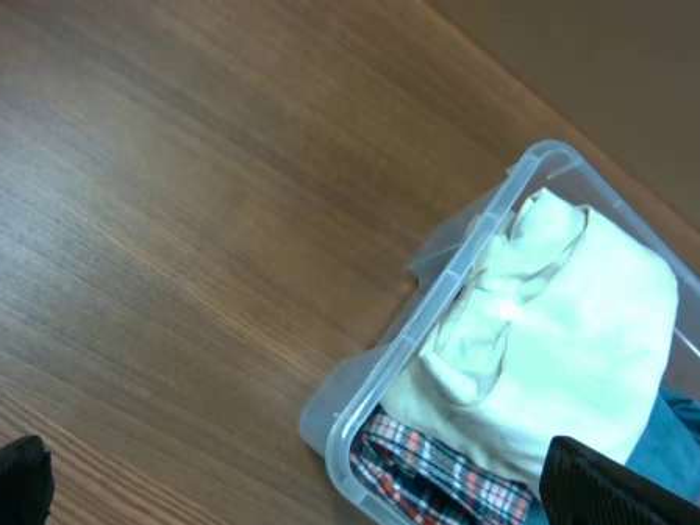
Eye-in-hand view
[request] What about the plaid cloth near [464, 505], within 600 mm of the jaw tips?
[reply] yes
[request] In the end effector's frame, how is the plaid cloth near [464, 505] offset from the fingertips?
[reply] right: 114 mm, down: 223 mm, forward: 178 mm
